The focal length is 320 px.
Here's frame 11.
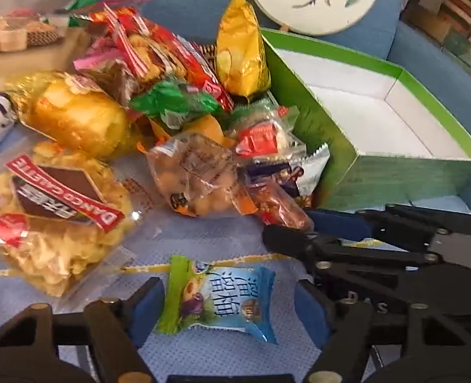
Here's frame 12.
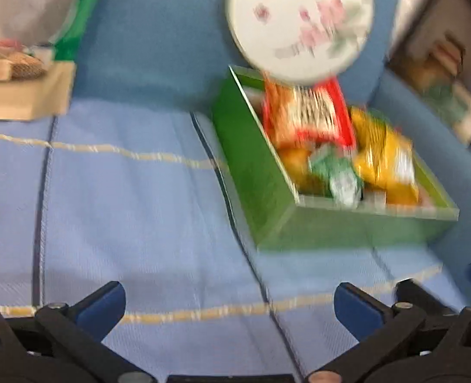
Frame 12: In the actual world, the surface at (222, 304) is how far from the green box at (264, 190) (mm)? Approximately 102 mm.
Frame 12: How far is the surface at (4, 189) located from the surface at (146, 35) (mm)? Approximately 226 mm.
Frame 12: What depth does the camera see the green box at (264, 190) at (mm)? Approximately 270 mm.
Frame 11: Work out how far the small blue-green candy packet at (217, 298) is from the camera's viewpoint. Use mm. Approximately 153 mm.
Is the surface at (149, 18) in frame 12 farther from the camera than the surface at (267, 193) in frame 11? Yes.
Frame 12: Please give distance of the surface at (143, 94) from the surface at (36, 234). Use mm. Approximately 223 mm.
